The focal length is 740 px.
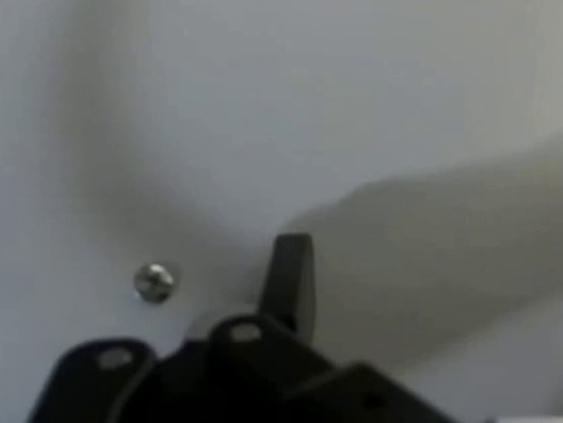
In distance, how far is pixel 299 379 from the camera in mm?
103

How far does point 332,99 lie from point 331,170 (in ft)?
0.08

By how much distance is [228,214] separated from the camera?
0.17 meters

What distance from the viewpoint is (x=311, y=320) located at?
0.15 m

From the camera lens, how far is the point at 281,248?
0.15 metres

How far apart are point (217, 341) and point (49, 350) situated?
4.3cm

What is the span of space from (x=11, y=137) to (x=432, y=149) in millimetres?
114

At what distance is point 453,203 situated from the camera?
0.21 meters

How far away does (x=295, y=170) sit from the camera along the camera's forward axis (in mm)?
188

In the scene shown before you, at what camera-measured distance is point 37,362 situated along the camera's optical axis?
0.14 meters

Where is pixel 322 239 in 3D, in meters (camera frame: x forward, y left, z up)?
(0.182, -0.010, -0.007)

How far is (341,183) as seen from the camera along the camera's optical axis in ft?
0.63

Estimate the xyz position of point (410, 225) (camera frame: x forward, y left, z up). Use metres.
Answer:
(0.197, -0.035, -0.004)

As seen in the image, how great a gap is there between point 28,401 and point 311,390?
65mm

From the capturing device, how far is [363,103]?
8.25 inches

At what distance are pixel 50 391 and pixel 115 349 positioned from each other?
0.01 m

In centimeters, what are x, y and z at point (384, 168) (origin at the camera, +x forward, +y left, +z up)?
(20.3, -2.9, 1.2)
